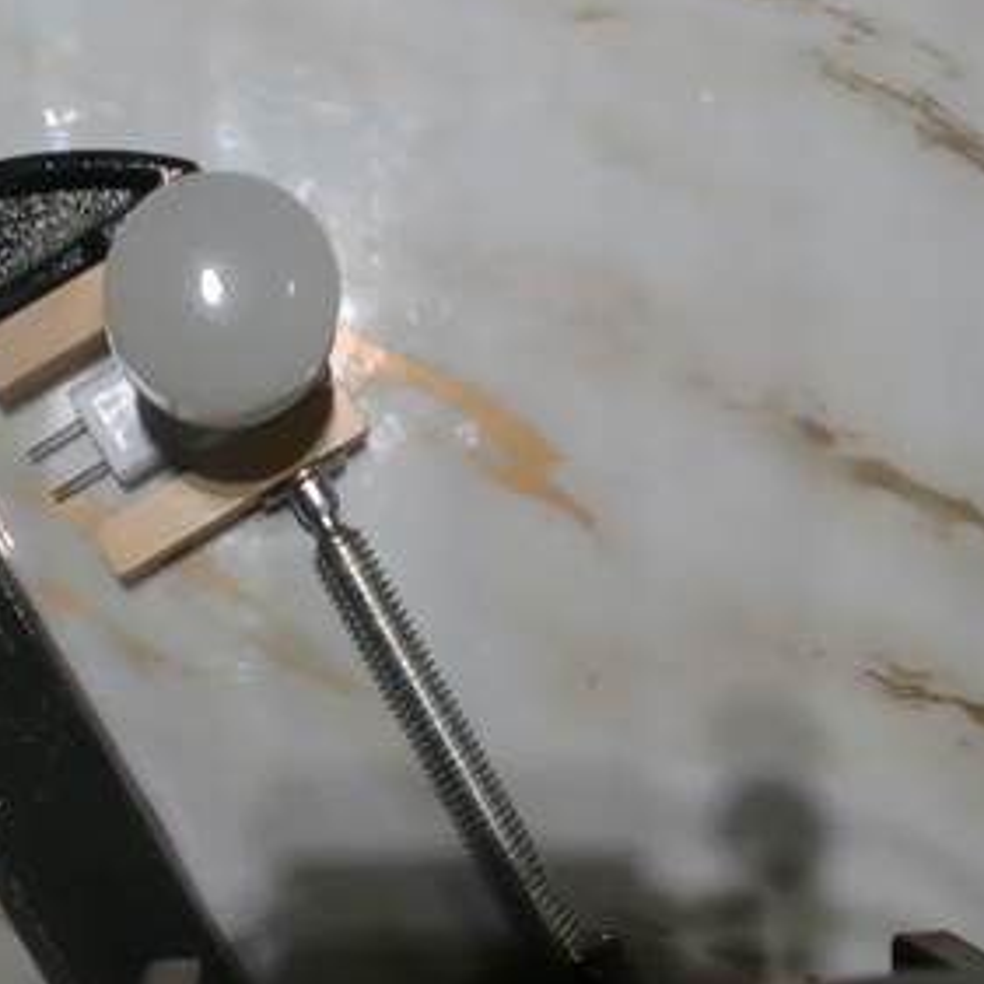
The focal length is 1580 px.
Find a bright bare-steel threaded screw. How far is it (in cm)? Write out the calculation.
Position in the image: (358, 586)
Edge pixels: (297, 481), (564, 958)
Size in the image = √((564 - 297)² + (958 - 481)²) = 547 px
Actual size ≈ 14.4 cm
Depth = focal length · actual size / size in the image = 1580 · 14.4 / 547 = 41.6 cm
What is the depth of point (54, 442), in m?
0.42
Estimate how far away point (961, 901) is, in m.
0.43
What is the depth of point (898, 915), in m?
0.43
